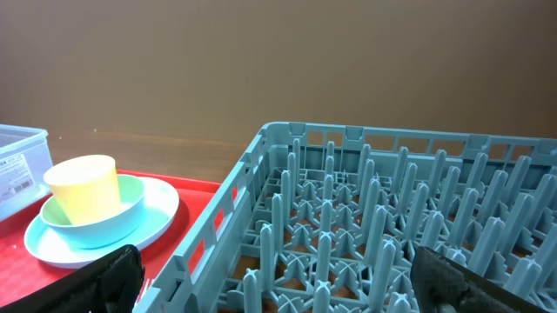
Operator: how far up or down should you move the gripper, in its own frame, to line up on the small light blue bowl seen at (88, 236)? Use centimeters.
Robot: 14.4 cm down.
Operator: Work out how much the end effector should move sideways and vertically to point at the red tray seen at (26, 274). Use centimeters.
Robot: 28.0 cm left, 18.0 cm down.
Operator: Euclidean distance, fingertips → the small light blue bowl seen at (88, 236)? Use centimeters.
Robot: 31.3 cm.
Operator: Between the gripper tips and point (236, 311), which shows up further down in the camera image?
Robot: Point (236, 311).
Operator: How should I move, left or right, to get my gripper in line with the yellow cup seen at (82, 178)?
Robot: Left.
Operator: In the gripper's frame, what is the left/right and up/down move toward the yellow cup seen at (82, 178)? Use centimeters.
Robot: 22.8 cm left, 8.9 cm down.
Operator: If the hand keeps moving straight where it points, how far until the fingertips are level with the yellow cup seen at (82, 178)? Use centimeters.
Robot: 21.3 cm.
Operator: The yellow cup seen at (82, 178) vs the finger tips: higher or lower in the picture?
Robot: Higher.
